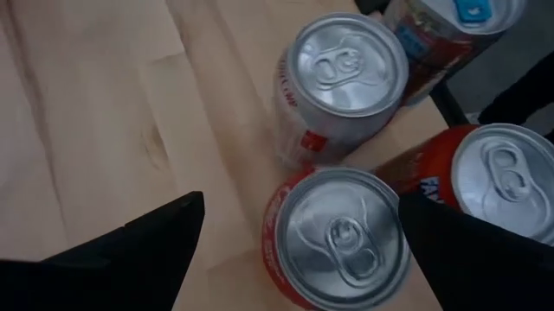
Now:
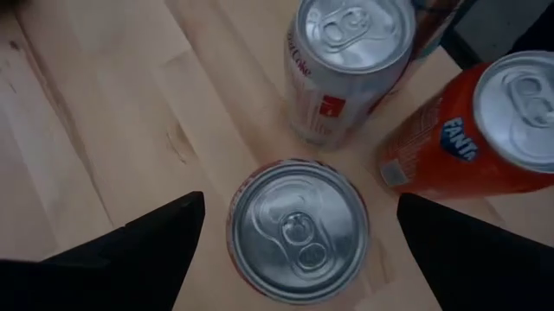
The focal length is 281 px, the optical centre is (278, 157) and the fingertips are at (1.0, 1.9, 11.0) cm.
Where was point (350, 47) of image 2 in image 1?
[340, 88]
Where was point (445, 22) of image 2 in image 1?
[435, 77]
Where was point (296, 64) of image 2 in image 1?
[283, 93]
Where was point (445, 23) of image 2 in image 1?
[435, 78]
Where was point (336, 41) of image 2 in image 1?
[327, 79]
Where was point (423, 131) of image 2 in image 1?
[400, 182]
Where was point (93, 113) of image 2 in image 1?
[66, 99]
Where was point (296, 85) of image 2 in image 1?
[280, 113]
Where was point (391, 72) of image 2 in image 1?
[377, 120]
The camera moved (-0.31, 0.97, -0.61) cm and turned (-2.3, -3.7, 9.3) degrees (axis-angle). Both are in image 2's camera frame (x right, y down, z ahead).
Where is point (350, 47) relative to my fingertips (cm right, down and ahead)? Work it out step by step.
In image 1: (340, 88)
Lens distortion: small
With the camera's turn undone = (340, 88) rotated by (2.3, 3.7, -9.3) degrees = (347, 64)
Shift in y = 64 - 47 = 17 px
Pixels from centre = 64 - 157 = -93 px
Depth = (focal length * move down - pixels from centre * move ahead) / shift = (281 * 0.97 - (-93) * (-0.61)) / 17 = (272.57 - 56.73) / 17 = 215.84 / 17 = 12.7 cm
Right of the camera = (x - centre x) * depth / focal length = (350 - 278) * 12.7 / 281 = 3.3 cm
Down from the camera = (y - centre y) * depth / focal length = (47 - 157) * 12.7 / 281 = -5.0 cm
From the fingertips = (right, down, depth) - fingertips = (3.3, -5.0, 12.7) - (1.0, 1.9, 11.0) = (2.3, -6.9, 1.7) cm
Would closing now pinch that exact spot? no
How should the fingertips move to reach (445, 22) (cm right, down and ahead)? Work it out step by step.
In image 1: (435, 77)
Lens distortion: small, but the point shifts too little to triangulate reliably
Estimated depth ≈ 15.3 cm
Right of the camera ≈ 9.2 cm
Down from the camera ≈ -7.5 cm
From the fingertips = (right, down, depth) - fingertips = (9.2, -7.5, 15.3) - (1.0, 1.9, 11.0) = (8.2, -9.4, 4.3) cm
Would closing now pinch that exact spot? no
